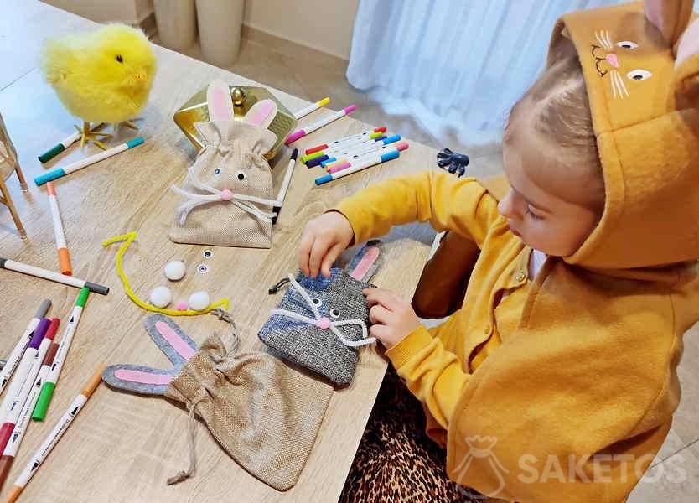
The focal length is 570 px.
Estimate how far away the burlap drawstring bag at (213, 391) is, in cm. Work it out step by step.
Opposite edges: (144, 325), (318, 433)
Real size across the view ≈ 20.7 cm
Size in the image = sqrt((318 - 144)^2 + (433 - 325)^2) = 205 px
Distance = focal length * real size / size in the image = 570 * 20.7 / 205 = 57.6 cm
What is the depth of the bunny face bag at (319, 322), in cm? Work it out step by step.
Opposite edges: (262, 343), (379, 242)
Real size across the view ≈ 17.1 cm
Size in the image = sqrt((379 - 262)^2 + (343 - 242)^2) = 155 px
Distance = focal length * real size / size in the image = 570 * 17.1 / 155 = 62.9 cm
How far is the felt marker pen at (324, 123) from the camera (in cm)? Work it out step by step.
Opposite edges: (284, 141), (356, 104)
Real size across the view ≈ 12.5 cm
Size in the image = sqrt((356 - 284)^2 + (141 - 104)^2) = 81 px
Distance = focal length * real size / size in the image = 570 * 12.5 / 81 = 88.0 cm
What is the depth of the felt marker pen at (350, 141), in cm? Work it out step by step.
Opposite edges: (303, 153), (386, 128)
Real size across the view ≈ 13.3 cm
Size in the image = sqrt((386 - 303)^2 + (153 - 128)^2) = 87 px
Distance = focal length * real size / size in the image = 570 * 13.3 / 87 = 87.1 cm
